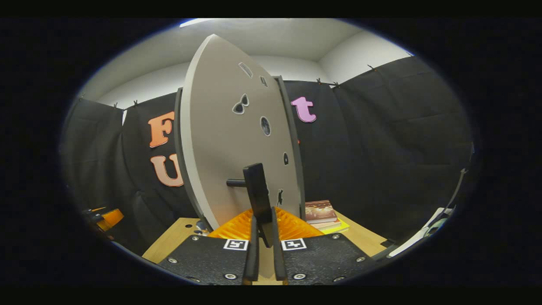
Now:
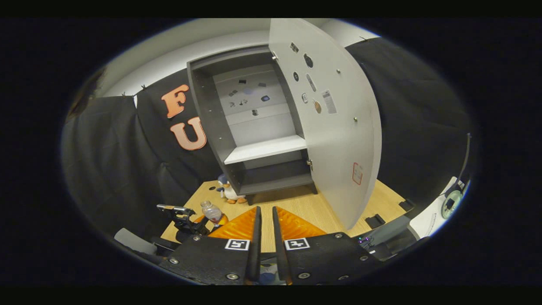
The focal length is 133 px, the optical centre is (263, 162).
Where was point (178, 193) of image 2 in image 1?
[153, 223]
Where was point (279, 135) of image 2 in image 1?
hidden
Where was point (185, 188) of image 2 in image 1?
[161, 220]
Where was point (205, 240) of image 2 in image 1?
on the gripper
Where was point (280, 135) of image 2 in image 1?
hidden
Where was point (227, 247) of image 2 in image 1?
on the gripper
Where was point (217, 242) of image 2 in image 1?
on the gripper
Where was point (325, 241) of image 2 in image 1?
on the gripper
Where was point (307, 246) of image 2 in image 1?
on the gripper
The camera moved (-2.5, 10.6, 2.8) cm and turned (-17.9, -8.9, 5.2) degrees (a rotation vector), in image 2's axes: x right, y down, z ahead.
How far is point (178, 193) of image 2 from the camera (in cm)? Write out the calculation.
In image 1: (153, 223)
Lens distortion: too large to triangulate
Depth ≈ 101.8 cm
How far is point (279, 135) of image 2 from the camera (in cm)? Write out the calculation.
In image 1: hidden, so can't triangulate
Depth ≈ 91.3 cm
